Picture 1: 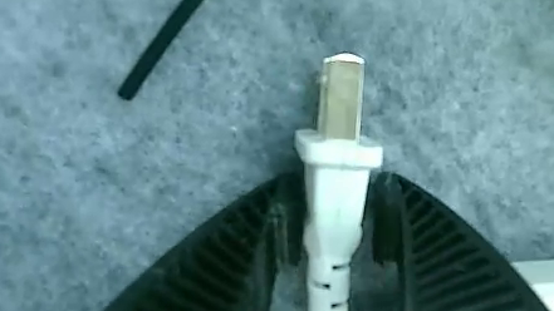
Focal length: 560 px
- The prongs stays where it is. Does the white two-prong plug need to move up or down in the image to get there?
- up
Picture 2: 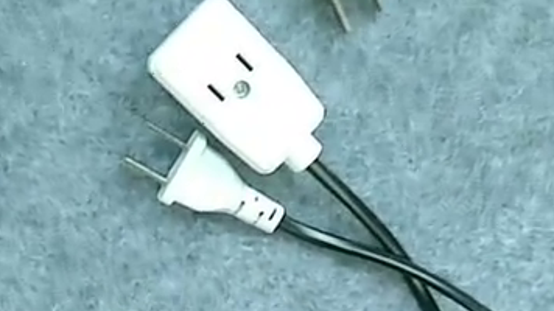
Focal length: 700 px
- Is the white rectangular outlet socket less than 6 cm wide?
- yep
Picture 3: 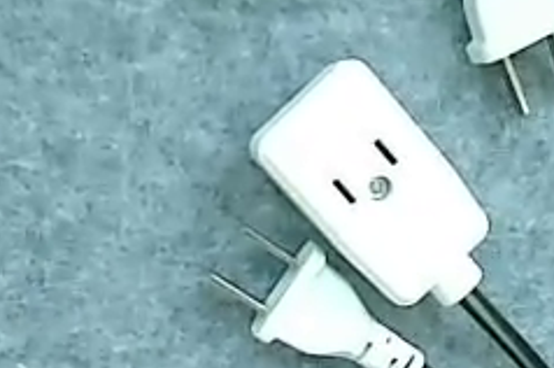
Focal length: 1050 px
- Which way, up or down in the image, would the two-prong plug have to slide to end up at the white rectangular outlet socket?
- down
